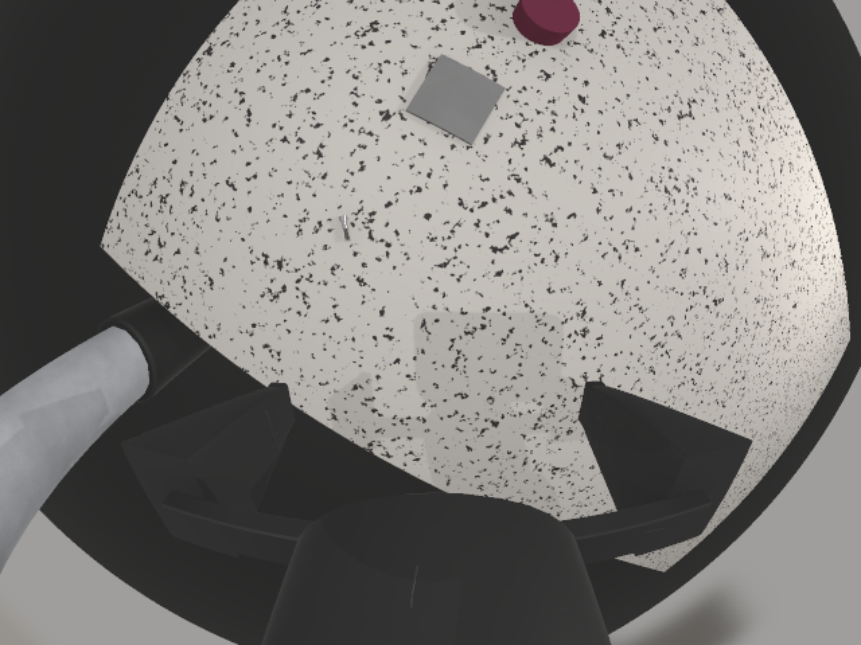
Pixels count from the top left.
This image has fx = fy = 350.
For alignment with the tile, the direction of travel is right.
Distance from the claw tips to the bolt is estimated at 16.1 centimetres.
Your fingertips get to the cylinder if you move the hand 7.8 centimetres right, 21.7 centimetres up and 12.4 centimetres forward.
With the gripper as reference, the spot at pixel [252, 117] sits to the left.
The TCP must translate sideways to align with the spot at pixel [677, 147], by 21.6 centimetres right.
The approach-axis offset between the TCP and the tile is 14.2 centimetres.
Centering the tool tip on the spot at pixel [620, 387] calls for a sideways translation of 18.0 centimetres right.
